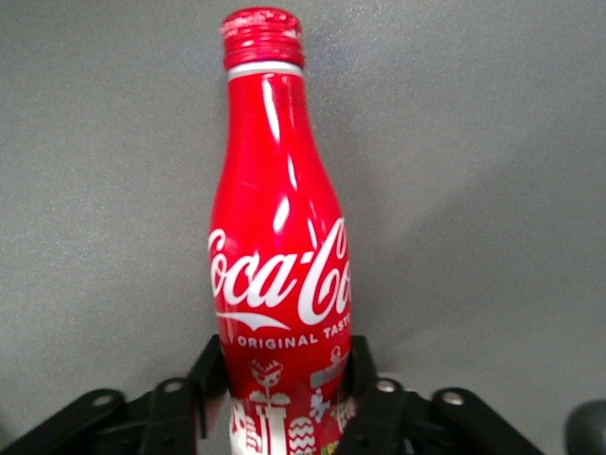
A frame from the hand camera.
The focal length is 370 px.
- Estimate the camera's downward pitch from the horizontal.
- 82°
